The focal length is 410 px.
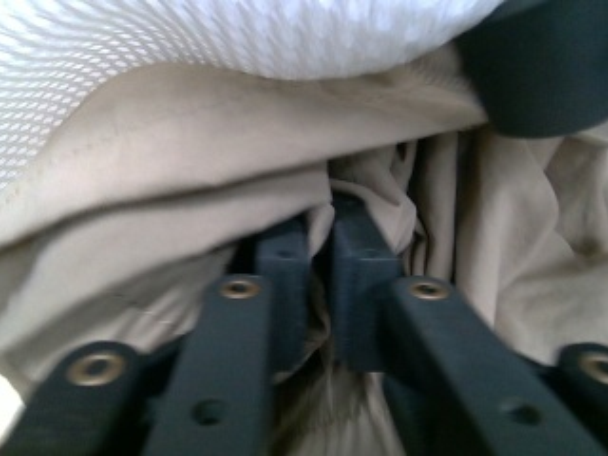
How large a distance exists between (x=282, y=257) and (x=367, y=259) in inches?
0.64

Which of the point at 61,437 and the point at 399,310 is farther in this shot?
the point at 399,310

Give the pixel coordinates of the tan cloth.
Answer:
(164, 190)

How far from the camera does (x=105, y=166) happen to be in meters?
0.086

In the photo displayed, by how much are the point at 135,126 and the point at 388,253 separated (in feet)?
0.177

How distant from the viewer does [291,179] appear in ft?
0.294

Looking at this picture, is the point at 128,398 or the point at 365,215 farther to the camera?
the point at 365,215

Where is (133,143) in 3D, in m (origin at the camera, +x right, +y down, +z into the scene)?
(-0.033, -0.016, 0.078)

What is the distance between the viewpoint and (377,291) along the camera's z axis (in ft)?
0.261

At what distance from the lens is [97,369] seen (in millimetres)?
58

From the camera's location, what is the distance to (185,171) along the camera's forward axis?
7.8 centimetres

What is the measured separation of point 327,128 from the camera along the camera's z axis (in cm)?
8.3

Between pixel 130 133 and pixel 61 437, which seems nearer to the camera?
pixel 61 437

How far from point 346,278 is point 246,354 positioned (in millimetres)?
27

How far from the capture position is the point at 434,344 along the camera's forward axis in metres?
0.062

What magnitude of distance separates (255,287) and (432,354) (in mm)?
31

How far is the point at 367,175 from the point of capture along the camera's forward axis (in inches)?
4.17

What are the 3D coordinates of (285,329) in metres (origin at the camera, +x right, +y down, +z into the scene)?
(-0.004, 0.020, 0.082)
